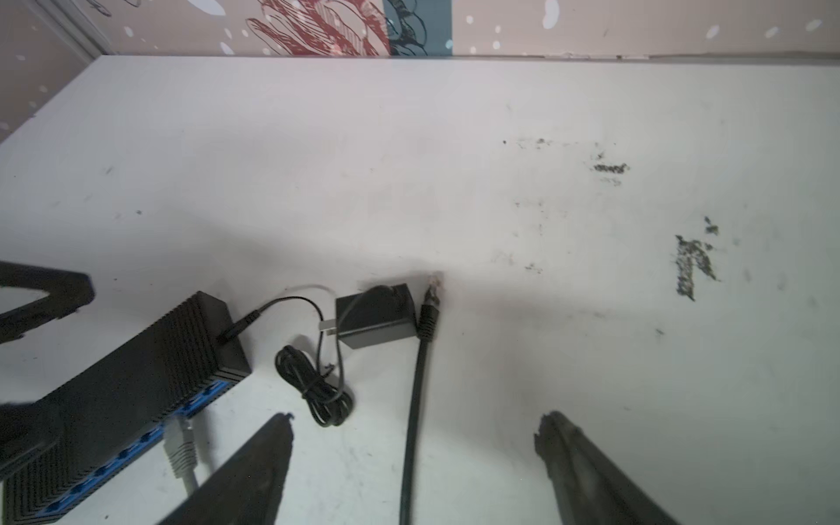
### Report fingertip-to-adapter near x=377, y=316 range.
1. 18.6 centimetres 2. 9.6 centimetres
2

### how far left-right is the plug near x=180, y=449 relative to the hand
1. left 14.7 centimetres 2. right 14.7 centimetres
1

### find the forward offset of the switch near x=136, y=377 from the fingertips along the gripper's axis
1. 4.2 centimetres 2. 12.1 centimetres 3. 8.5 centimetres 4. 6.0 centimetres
3

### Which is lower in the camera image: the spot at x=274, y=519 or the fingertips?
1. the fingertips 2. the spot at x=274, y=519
2

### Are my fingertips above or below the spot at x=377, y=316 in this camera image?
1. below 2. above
1

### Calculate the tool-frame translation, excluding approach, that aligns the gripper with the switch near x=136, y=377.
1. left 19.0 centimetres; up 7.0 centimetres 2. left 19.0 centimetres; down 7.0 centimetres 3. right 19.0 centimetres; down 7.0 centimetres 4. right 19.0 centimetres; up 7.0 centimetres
2

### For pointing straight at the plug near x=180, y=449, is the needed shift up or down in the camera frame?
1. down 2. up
1

